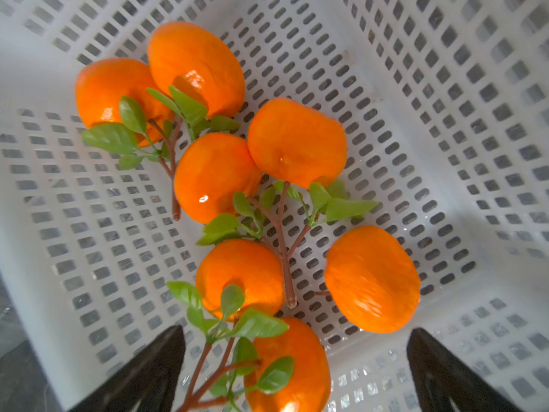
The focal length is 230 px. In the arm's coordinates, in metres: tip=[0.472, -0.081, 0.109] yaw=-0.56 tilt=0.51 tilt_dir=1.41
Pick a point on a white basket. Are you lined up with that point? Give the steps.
White basket: pixel (483, 99)
Where the gripper would land: (325, 274)
Error right in the picture: about 0.082 m
Error up in the picture: about 0.099 m
Picture right, in the arm's axes = (cos(yaw), sin(yaw)) = (cos(-0.56), sin(-0.56)) = (0.847, -0.531)
Picture up, in the arm's axes = (-sin(yaw), cos(yaw)) = (0.531, 0.847)
Move = error right * picture right + error up * picture up = 0.082 * (0.847, -0.531) + 0.099 * (0.531, 0.847) = (0.122, 0.040) m
New position = tip + move = (0.472, -0.081) + (0.122, 0.040) = (0.594, -0.041) m
Length of the move = sqrt(0.122^2 + 0.040^2) = 0.128 m
Lined up (within 0.02 m)? 0.128 >= 0.02, so no
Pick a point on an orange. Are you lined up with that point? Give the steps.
Orange: pixel (296, 139)
Where the gripper would land: (325, 274)
Error right in the picture: about -0.010 m
Error up in the picture: about 0.085 m
Picture right, in the arm's axes = (cos(yaw), sin(yaw)) = (cos(-0.56), sin(-0.56)) = (0.847, -0.531)
Picture up, in the arm's axes = (-sin(yaw), cos(yaw)) = (0.531, 0.847)
Move = error right * picture right + error up * picture up = -0.010 * (0.847, -0.531) + 0.085 * (0.531, 0.847) = (0.037, 0.077) m
New position = tip + move = (0.472, -0.081) + (0.037, 0.077) = (0.509, -0.004) m
Length of the move = sqrt(0.037^2 + 0.077^2) = 0.085 m
Lined up (within 0.02 m)? 0.085 >= 0.02, so no
